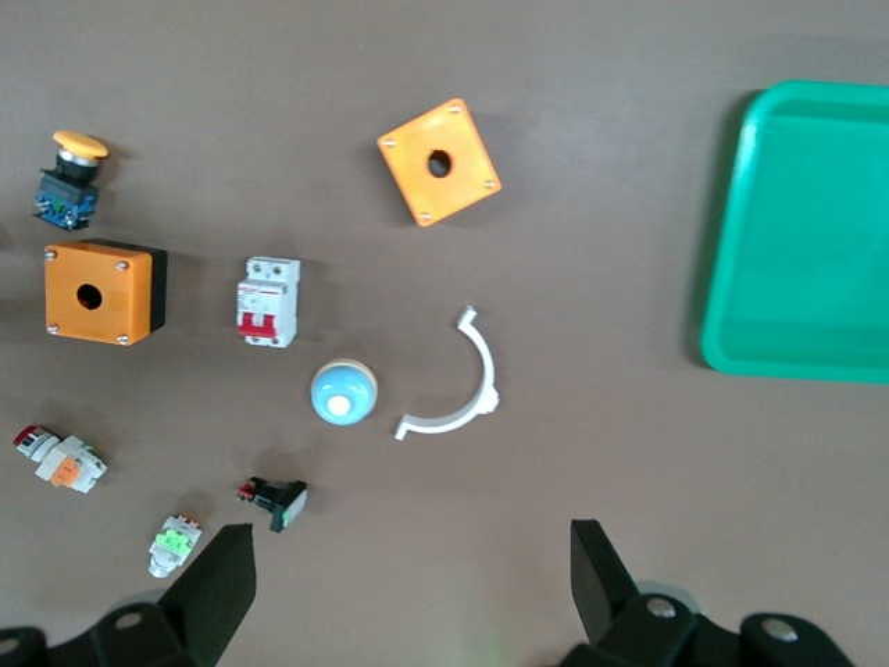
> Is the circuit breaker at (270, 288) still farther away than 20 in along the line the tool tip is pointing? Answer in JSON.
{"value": false}
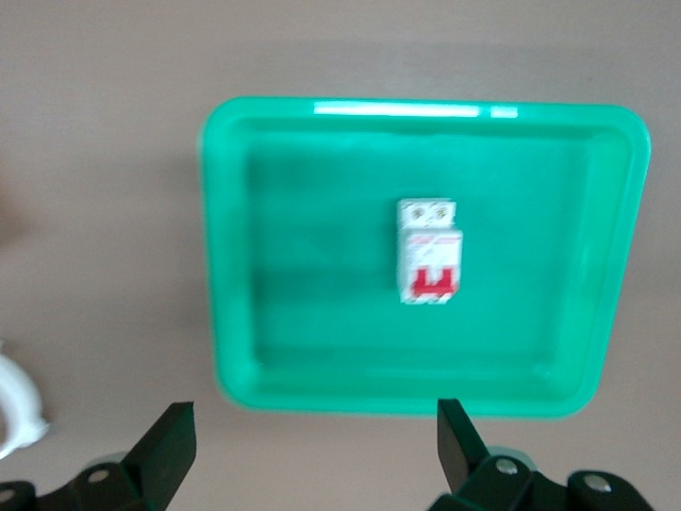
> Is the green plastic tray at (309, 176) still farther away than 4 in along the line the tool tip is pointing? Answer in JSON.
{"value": true}
